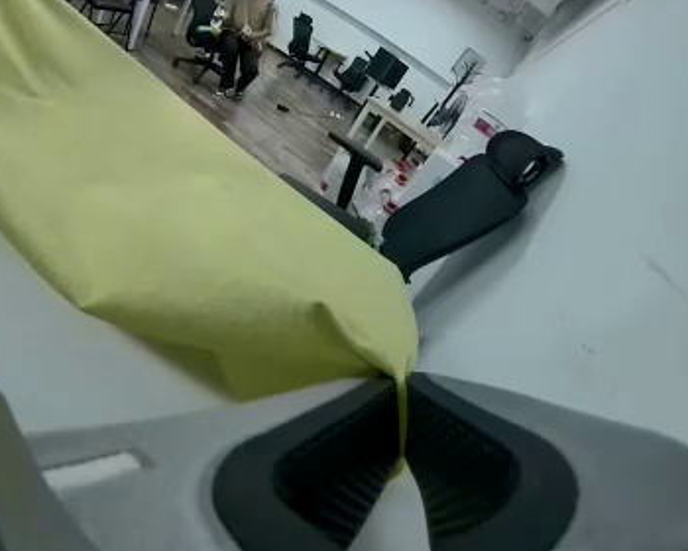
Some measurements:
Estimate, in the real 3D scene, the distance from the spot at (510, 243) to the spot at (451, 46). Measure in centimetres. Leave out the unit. 548
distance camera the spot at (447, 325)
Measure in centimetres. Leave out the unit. 76
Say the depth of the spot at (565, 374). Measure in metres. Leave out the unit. 0.31
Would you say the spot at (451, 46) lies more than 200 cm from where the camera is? Yep.
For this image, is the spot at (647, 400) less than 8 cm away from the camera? Nope.
